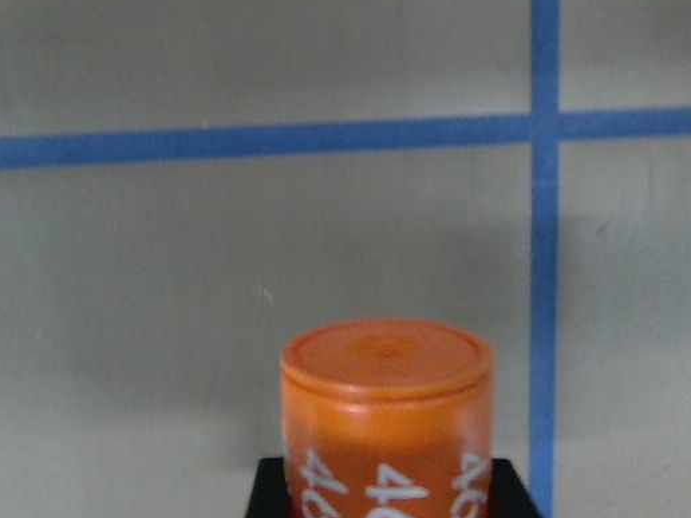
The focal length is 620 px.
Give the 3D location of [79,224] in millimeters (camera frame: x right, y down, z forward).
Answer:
(-90, -12, 210)

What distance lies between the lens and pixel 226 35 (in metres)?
0.204

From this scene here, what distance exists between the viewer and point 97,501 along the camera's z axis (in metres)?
0.227

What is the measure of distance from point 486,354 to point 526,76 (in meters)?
0.121

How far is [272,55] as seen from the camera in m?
0.207

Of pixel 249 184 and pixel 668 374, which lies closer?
pixel 249 184

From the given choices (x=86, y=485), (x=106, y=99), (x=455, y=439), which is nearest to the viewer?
(x=455, y=439)

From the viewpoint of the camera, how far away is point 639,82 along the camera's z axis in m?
0.219

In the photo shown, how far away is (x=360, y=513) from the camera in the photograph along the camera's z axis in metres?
0.117

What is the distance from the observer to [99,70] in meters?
0.203

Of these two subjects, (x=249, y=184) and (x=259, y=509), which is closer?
(x=259, y=509)

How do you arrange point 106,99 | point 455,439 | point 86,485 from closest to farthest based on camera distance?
point 455,439
point 106,99
point 86,485

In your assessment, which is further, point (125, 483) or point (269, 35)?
point (125, 483)

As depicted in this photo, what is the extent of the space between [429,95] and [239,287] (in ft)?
0.308

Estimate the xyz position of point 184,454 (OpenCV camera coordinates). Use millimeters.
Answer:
(-59, 72, 227)

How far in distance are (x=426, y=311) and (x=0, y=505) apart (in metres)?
0.170

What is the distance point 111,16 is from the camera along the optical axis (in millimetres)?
200

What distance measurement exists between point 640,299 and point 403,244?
9.3 cm

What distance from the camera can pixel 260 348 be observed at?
0.731ft

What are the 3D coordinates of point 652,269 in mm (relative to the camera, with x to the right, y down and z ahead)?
(115, 4, 231)

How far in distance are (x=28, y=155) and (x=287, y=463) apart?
0.464ft

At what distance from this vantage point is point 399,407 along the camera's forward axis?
11.2cm
